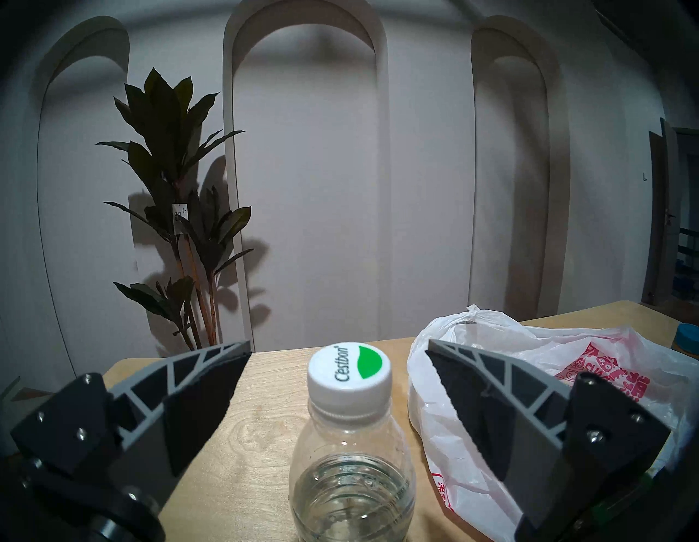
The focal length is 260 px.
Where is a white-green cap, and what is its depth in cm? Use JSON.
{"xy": [340, 394], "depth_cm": 8.6}
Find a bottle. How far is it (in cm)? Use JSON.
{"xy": [350, 473], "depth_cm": 9.4}
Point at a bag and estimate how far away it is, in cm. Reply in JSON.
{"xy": [564, 348], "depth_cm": 33.5}
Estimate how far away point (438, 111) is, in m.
1.313
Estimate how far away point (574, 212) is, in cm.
159.8
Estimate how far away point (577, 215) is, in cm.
160.7
